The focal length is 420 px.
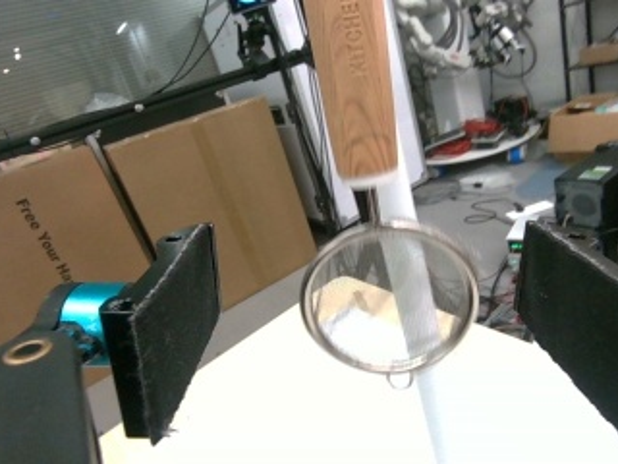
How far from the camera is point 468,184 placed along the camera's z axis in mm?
2567

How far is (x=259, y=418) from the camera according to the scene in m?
0.472

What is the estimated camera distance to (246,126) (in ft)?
6.586

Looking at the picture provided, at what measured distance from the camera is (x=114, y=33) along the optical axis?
2361 mm

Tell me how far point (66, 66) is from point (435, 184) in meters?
2.254

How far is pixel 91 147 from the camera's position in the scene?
1741 millimetres

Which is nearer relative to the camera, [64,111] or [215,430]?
[215,430]

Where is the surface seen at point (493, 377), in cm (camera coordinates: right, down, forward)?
(18.6, 14.6, 41.4)

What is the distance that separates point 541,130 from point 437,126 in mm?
703

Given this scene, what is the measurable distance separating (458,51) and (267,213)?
63.32 inches

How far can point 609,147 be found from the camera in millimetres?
1559

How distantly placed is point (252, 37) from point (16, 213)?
1124mm

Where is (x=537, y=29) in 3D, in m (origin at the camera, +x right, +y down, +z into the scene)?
(1.517, -1.338, 2.704)

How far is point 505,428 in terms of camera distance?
35.9 centimetres

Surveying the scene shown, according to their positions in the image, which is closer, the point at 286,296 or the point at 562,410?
the point at 562,410

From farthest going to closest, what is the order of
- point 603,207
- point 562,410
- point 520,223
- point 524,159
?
point 524,159 → point 520,223 → point 603,207 → point 562,410

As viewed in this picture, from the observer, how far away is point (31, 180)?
63.40 inches
